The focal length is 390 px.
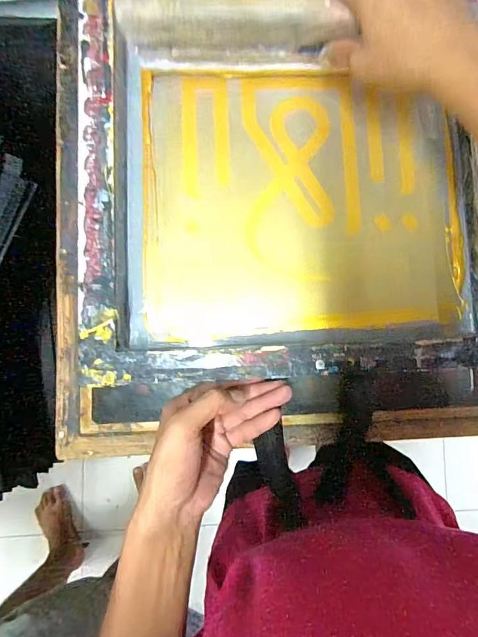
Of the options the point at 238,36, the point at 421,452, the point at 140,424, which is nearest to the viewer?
the point at 238,36

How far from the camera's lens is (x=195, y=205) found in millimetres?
399

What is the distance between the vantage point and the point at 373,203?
0.387 meters

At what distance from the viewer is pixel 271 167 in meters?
0.397

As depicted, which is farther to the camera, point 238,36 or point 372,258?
point 372,258

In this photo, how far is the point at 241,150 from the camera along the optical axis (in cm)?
40.2

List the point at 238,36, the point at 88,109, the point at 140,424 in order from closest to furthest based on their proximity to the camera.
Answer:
the point at 238,36 → the point at 88,109 → the point at 140,424

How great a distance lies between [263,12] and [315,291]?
9.29 inches

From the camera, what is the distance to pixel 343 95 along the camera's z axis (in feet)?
1.307

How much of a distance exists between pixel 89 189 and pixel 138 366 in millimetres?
167

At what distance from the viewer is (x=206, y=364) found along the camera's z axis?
356 millimetres

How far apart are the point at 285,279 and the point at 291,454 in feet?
0.608

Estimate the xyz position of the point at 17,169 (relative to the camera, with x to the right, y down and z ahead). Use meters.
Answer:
(-0.200, -0.139, 0.388)

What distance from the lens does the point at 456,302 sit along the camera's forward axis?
1.231 ft

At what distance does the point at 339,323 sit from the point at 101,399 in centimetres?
25.8

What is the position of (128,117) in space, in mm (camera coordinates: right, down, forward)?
(-107, -204, 407)

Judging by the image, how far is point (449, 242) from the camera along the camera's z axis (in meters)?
0.380

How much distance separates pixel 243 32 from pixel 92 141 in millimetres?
166

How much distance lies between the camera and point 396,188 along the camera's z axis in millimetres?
387

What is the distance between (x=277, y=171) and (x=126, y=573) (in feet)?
1.229

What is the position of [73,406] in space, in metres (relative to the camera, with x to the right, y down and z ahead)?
(-0.164, 0.089, 0.428)

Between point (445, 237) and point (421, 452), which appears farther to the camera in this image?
point (421, 452)

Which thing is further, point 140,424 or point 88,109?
point 140,424
